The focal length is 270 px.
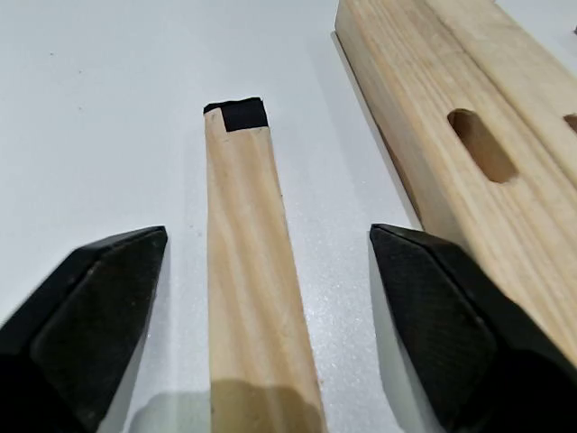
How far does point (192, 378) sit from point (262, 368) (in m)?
0.024

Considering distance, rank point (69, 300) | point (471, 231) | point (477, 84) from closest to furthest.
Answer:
point (69, 300) → point (471, 231) → point (477, 84)

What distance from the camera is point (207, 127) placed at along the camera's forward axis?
11.0 centimetres

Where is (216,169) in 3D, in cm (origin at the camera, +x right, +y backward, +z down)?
(-2.5, -10.2, -2.1)

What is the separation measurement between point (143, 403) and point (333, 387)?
5.5cm

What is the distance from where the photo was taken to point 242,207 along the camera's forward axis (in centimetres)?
9.5

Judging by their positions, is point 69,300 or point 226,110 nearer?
point 69,300

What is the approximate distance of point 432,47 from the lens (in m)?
0.119

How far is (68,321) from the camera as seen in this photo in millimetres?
56

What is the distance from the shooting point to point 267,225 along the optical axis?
0.301 feet

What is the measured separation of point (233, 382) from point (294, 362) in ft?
0.056

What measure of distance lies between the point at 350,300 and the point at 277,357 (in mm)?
31

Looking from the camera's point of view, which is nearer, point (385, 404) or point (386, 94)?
point (385, 404)

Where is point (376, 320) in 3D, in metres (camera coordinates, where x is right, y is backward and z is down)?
(0.029, -0.087, 0.030)

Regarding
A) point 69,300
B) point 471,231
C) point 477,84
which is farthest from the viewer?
point 477,84

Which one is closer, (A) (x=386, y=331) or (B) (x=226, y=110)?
(A) (x=386, y=331)

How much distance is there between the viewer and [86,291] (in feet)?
0.198

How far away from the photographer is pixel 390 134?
0.113 meters

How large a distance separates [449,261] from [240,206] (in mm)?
64

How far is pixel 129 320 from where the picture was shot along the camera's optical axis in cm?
7.3

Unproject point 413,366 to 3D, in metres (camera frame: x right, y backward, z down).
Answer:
(0.038, -0.080, 0.041)

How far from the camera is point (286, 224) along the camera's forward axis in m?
0.092
